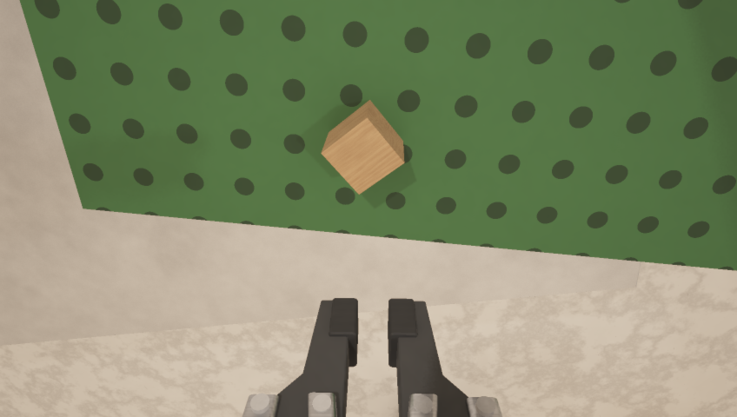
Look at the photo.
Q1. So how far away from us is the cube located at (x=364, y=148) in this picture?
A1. 31.2 cm

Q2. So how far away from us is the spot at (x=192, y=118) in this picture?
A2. 35.3 cm

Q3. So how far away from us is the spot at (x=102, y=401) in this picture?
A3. 164.8 cm

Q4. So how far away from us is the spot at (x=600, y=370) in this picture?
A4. 142.4 cm

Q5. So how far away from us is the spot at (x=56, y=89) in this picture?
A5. 34.6 cm

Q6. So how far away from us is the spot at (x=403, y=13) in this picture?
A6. 30.5 cm

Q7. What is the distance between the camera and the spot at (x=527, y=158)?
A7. 35.6 cm

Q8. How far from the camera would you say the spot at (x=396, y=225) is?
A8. 39.6 cm

